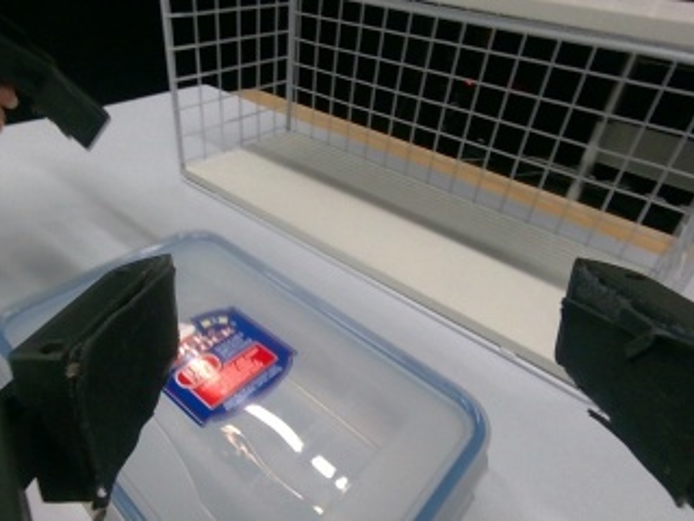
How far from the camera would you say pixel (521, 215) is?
44.5 cm
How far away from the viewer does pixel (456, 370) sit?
29.8 cm
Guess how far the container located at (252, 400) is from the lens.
17.6 cm
